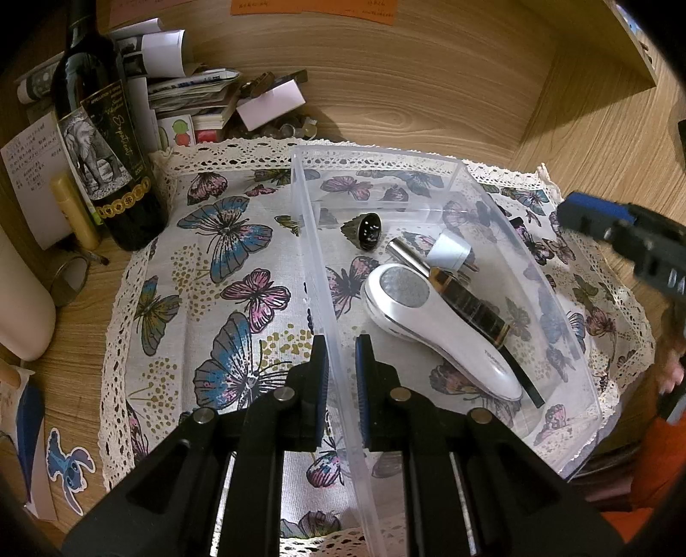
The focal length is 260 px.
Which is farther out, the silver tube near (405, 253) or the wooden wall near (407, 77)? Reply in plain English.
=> The wooden wall, by depth.
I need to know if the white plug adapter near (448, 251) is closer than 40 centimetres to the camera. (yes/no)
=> Yes
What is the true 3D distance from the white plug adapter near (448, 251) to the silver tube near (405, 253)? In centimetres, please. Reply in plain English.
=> 3.6 centimetres
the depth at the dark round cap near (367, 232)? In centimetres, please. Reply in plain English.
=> 21.7 centimetres, roughly.
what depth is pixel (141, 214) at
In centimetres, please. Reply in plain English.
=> 18.7 centimetres from the camera.
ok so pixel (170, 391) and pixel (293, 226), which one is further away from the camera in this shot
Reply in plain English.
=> That would be pixel (293, 226).
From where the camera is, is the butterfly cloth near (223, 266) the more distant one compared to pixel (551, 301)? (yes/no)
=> Yes
